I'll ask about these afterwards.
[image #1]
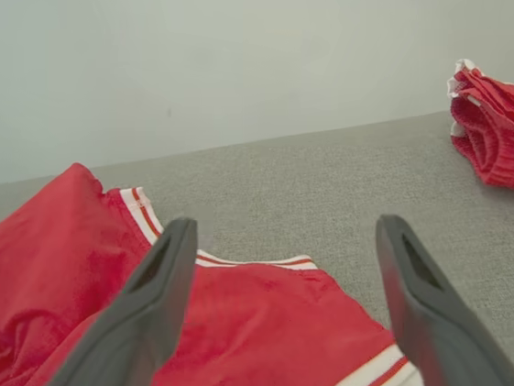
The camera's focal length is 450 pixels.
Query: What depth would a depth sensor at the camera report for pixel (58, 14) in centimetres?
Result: About 63.1 centimetres.
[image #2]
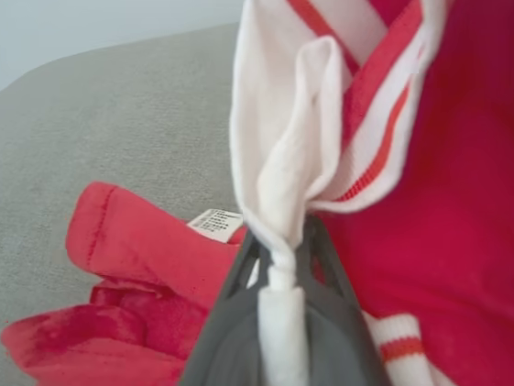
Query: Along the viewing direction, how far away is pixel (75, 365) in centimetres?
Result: About 21.7 centimetres.
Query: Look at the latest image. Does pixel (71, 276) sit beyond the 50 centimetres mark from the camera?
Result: No.
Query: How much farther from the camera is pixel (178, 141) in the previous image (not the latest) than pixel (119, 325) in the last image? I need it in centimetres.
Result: 44.8 centimetres.
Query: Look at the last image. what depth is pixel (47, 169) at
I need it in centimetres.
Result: About 44.1 centimetres.
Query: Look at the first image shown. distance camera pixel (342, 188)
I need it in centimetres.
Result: About 35.0 centimetres.
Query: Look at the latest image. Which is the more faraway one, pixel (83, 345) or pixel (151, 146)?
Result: Pixel (151, 146).
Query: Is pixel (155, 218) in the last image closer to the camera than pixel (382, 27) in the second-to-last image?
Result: Yes.
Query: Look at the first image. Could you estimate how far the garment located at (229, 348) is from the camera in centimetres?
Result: About 21.4 centimetres.
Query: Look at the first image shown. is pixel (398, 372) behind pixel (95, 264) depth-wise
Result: No.
